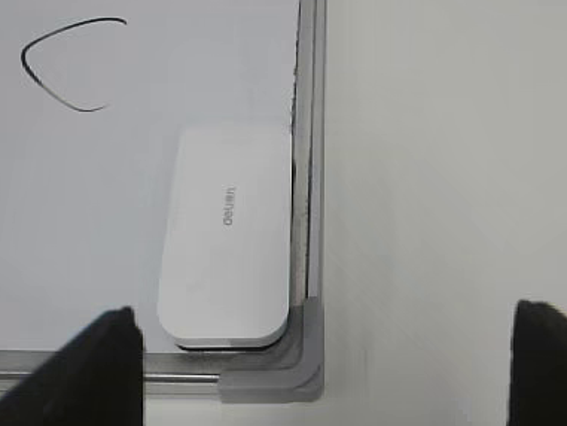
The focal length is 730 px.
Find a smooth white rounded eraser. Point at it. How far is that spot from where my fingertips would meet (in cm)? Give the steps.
Where the fingertips would meet: pixel (325, 357), depth ~ 12.1 cm
Smooth white rounded eraser: pixel (226, 237), depth ~ 39.3 cm
Forward = object depth - fingertip depth = 39.3 - 12.1 = 27.2 cm
Right of the fingertips ~ -5.6 cm
Down from the fingertips ~ -0.7 cm
Straight-line distance = sqrt(forward**2 + right**2 + down**2) = sqrt(27.2**2 + (-5.6)**2 + (-0.7)**2) = 27.8 cm
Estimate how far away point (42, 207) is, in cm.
40.4
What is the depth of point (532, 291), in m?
0.384
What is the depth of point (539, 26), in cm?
50.6
